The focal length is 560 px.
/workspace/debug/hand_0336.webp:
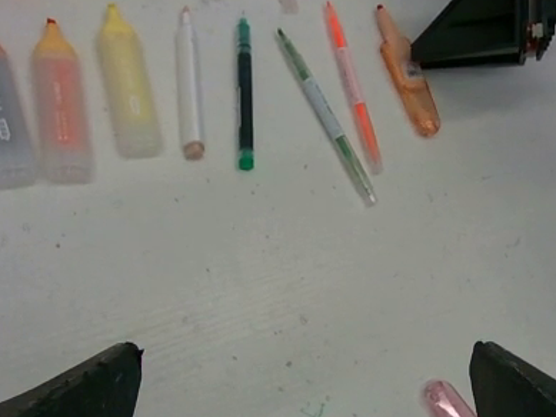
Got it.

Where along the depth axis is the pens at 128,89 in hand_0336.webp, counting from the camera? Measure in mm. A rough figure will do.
350 millimetres
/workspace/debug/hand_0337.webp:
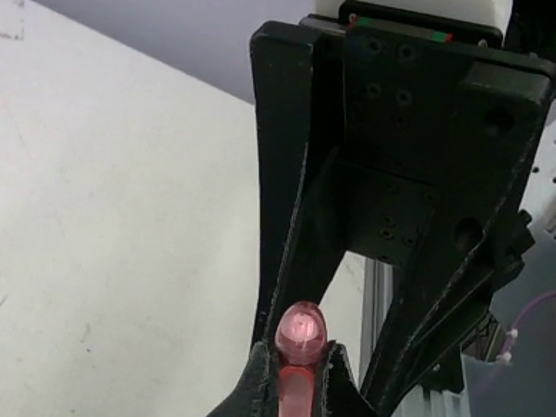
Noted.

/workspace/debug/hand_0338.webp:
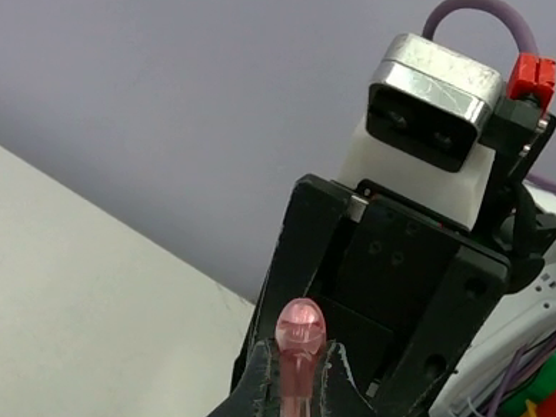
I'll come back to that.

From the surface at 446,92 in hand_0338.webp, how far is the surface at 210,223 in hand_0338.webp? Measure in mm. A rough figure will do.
647 millimetres
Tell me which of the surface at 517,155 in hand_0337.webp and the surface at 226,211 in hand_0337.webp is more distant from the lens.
the surface at 226,211 in hand_0337.webp
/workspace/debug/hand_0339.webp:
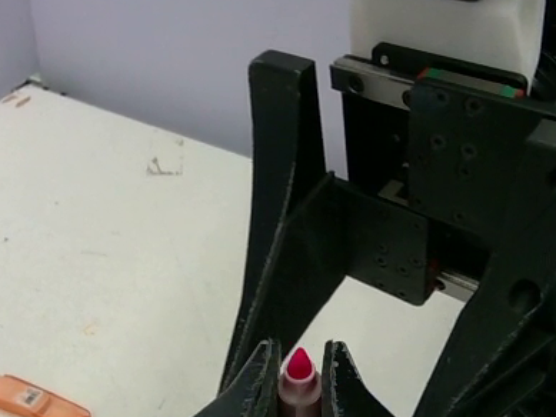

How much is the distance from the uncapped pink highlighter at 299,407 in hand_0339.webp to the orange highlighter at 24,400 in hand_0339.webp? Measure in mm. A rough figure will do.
411 millimetres
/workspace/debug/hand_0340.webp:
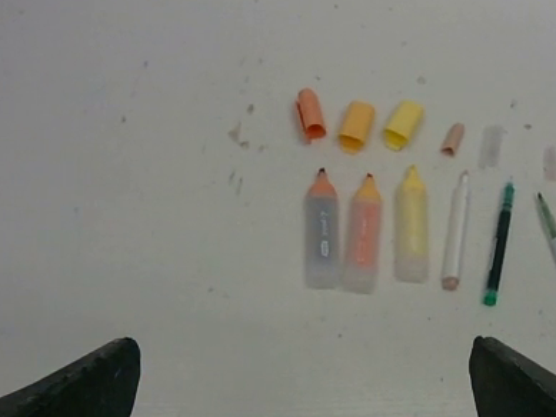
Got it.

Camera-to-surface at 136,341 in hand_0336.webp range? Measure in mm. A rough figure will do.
308 millimetres
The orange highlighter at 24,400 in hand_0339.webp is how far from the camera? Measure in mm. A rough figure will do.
458 millimetres
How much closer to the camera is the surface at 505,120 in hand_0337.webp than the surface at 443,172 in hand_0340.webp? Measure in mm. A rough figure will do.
335 millimetres
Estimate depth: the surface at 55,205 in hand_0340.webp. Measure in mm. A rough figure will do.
453 millimetres
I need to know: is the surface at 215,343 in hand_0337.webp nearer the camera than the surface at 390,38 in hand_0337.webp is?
no
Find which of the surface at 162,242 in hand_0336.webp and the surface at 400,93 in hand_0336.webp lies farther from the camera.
the surface at 400,93 in hand_0336.webp
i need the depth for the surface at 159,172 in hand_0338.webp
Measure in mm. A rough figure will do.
794 millimetres
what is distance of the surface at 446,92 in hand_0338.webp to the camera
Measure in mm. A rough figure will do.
183 millimetres
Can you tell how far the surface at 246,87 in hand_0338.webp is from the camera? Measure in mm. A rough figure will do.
742 millimetres
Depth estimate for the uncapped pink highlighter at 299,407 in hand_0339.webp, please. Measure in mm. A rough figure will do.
120 millimetres
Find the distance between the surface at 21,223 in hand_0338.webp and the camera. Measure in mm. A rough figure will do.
647 millimetres
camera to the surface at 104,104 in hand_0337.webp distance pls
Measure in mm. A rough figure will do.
606 millimetres
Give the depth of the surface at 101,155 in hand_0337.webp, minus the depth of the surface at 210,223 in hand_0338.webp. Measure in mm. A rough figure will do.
-261 millimetres
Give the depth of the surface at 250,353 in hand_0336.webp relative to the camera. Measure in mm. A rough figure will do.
325 millimetres
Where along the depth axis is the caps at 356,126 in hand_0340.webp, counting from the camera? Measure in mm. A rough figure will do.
476 millimetres
